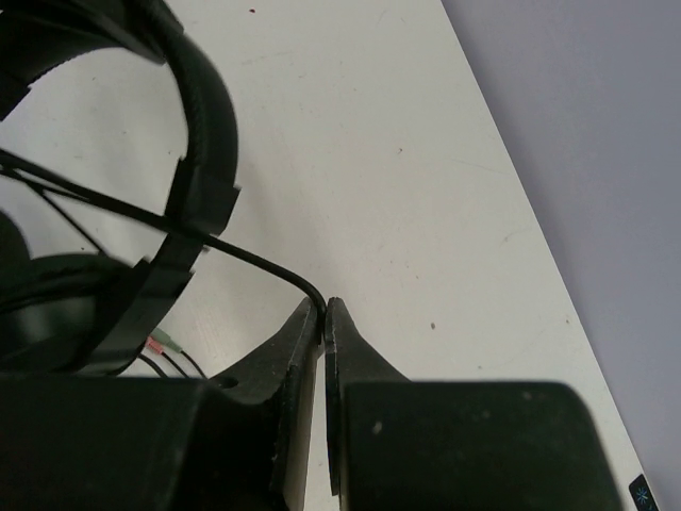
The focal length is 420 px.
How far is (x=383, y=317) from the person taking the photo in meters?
0.432

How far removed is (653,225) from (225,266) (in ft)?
1.461

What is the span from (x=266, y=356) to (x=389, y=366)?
0.027 metres

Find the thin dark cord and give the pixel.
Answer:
(250,259)

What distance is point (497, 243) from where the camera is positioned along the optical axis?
1.690 ft

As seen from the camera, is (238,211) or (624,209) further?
(624,209)

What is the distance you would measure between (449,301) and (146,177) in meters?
0.335

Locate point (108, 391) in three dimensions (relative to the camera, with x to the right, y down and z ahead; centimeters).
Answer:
(-1.9, 1.1, 3.4)

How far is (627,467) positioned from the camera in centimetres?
50.9

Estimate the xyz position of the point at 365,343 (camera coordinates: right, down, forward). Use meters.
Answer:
(0.006, 0.020, 0.102)

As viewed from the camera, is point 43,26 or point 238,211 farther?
point 238,211

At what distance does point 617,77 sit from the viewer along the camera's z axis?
1.409 feet

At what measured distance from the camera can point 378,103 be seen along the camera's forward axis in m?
0.497

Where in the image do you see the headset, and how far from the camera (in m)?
(193, 139), 0.159 m

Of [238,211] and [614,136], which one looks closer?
[238,211]

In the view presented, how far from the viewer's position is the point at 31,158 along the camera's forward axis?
34.5 cm

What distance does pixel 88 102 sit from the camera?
37.2cm

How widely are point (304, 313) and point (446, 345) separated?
0.359 metres

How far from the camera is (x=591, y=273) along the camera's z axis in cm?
51.4
